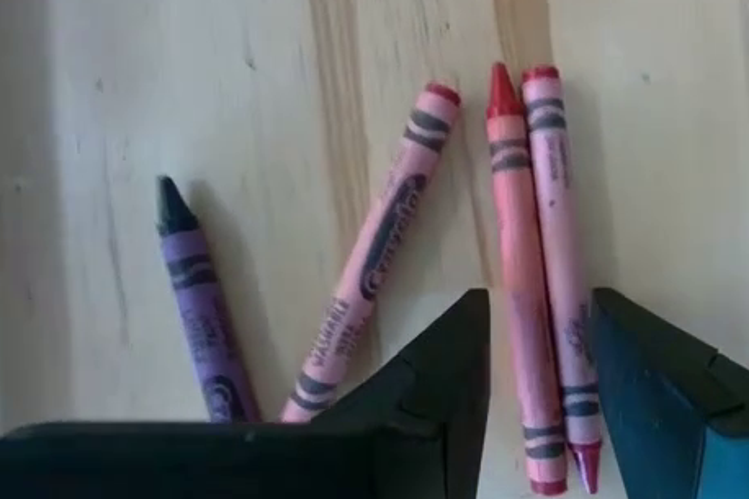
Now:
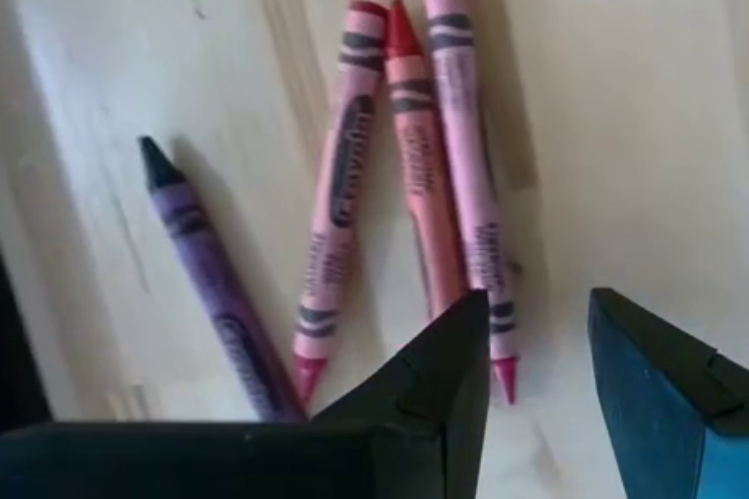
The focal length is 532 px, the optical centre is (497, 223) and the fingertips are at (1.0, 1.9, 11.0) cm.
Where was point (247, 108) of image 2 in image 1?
[280, 164]
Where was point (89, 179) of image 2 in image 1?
[86, 213]
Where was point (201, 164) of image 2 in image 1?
[220, 214]
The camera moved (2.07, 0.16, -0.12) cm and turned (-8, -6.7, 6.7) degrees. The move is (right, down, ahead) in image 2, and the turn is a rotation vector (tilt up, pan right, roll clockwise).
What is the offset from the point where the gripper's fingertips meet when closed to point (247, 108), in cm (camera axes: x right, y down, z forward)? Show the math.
Match in image 1: (280, 164)
Lens distortion: small
Without the rotation = (280, 164) rotated by (8, 6.7, -6.7) degrees = (336, 113)
Shift in x = 336 − 247 = 89 px
Pixels from centre = 336 − 497 = -161 px
Depth = (focal length × move right − pixels from centre × move ahead) ÷ shift = (532 × 2.07 − (-161) × (-0.12)) ÷ 89 = (1101.24 − 19.32) ÷ 89 = 1081.92 ÷ 89 = 12.2 cm
Right of the camera = (x − centre x) × depth ÷ focal length = (247 − 497) × 12.2 ÷ 532 = -5.7 cm
Down from the camera = (y − centre y) × depth ÷ focal length = (108 − 223) × 12.2 ÷ 532 = -2.6 cm
From the fingertips = (right, down, depth) − fingertips = (-5.7, -2.6, 12.2) − (1.0, 1.9, 11.0) = (-6.7, -4.5, 1.2) cm
Between the fingers? no
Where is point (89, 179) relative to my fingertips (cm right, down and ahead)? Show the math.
Match in image 1: (86, 213)
Lens distortion: small
Without the rotation = (86, 213) rotated by (8, 6.7, -6.7) degrees = (173, 183)
Shift in x = 173 − 89 = 84 px
Pixels from centre = 173 − 497 = -324 px
Depth = (focal length × move right − pixels from centre × move ahead) ÷ shift = (532 × 2.07 − (-324) × (-0.12)) ÷ 84 = (1101.24 − 38.88) ÷ 84 = 1062.36 ÷ 84 = 12.6 cm
Right of the camera = (x − centre x) × depth ÷ focal length = (89 − 497) × 12.6 ÷ 532 = -9.7 cm
Down from the camera = (y − centre y) × depth ÷ focal length = (179 − 223) × 12.6 ÷ 532 = -1.0 cm
From the fingertips = (right, down, depth) − fingertips = (-9.7, -1.0, 12.6) − (1.0, 1.9, 11.0) = (-10.7, -2.9, 1.6) cm
Between the fingers? no
